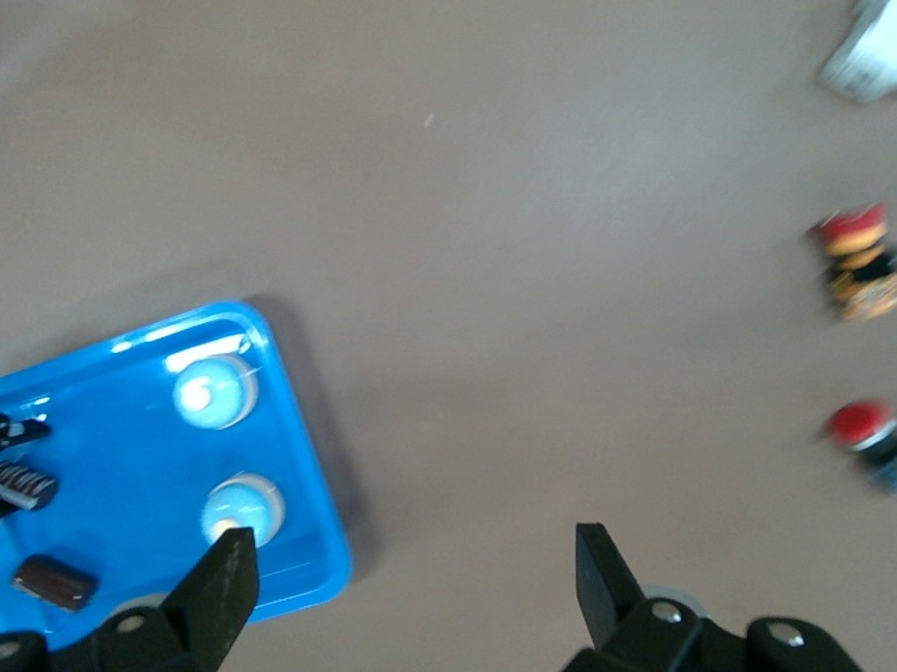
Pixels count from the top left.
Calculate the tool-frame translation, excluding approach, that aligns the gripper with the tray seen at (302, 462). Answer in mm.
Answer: left by 108 mm / down by 73 mm
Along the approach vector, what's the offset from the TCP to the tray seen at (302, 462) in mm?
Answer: approx. 269 mm
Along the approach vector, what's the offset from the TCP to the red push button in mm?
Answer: approx. 241 mm
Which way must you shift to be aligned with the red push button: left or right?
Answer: right
